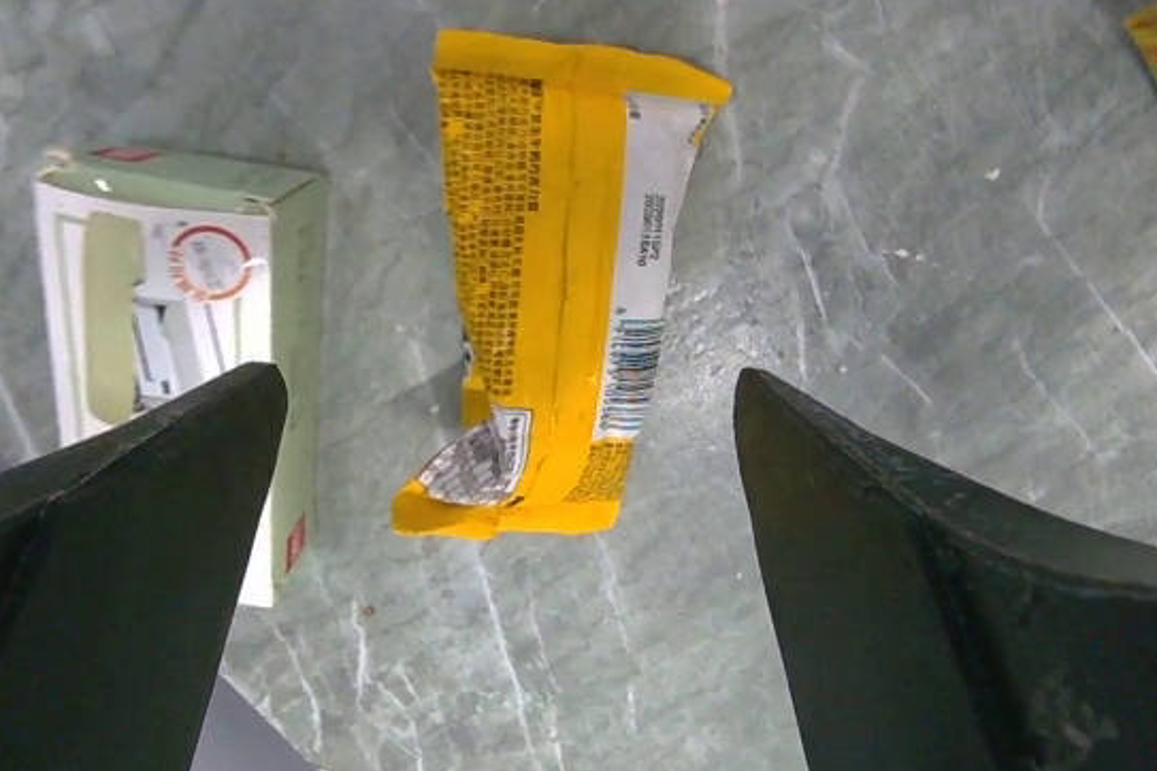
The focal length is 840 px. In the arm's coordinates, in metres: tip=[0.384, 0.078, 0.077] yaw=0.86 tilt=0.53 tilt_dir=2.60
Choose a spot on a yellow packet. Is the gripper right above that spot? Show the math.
Yellow packet: at (572, 143)
Where the gripper would land: (565, 317)
Gap right in the picture ≈ 0.001 m
Gap up in the picture ≈ 0.037 m
Picture right, in the arm's axes = (cos(yaw), sin(yaw)) = (cos(0.86), sin(0.86)) = (0.652, 0.758)
Picture up, in the arm's axes = (-sin(yaw), cos(yaw)) = (-0.758, 0.652)
Move = gap right × picture right + gap up × picture up = 0.001 × (0.652, 0.758) + 0.037 × (-0.758, 0.652) = (-0.027, 0.025) m
New position = tip + move = (0.384, 0.078) + (-0.027, 0.025) = (0.357, 0.103) m
Distance to move = √((-0.027)² + 0.025²) = 0.037 m
Lined up (within 0.02 m)? 0.037 ≥ 0.02, so no
